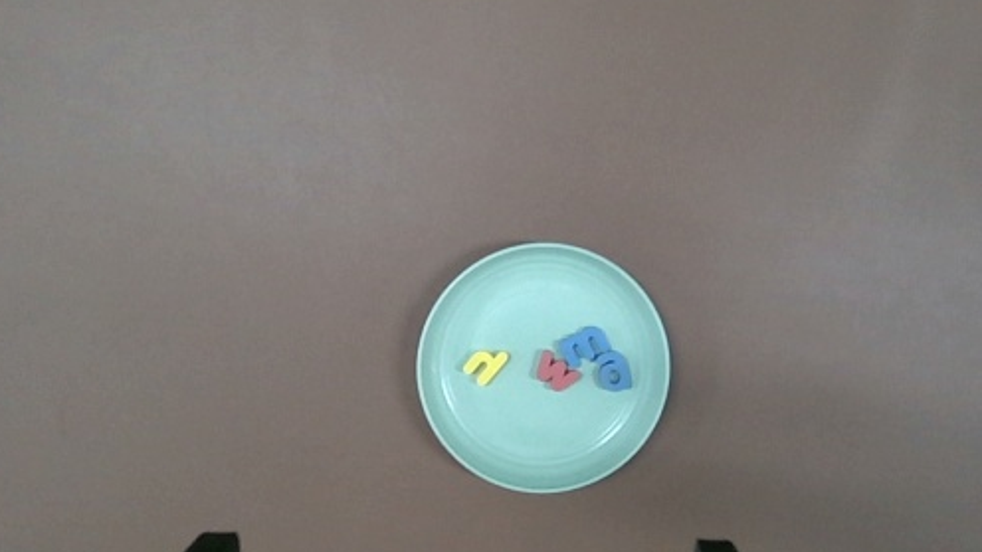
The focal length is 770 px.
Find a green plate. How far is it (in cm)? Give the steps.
Position in the image: (525, 436)
Endpoints: (455, 457), (633, 279)
Size in pixels = sqrt((633 - 455)^2 + (457 - 279)^2) = 252 px
Real size ≈ 20.0 cm
Distance = focal length * real size / size in pixels = 770 * 20.0 / 252 = 61.1 cm
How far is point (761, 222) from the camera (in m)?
0.63
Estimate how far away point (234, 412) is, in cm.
62.5
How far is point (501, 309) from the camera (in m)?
0.62
